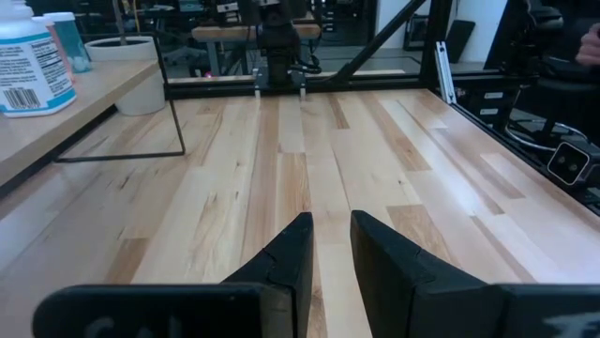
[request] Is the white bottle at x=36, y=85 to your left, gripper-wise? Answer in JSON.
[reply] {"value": true}
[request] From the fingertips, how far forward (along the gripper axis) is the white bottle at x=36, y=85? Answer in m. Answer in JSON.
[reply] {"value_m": 0.141}
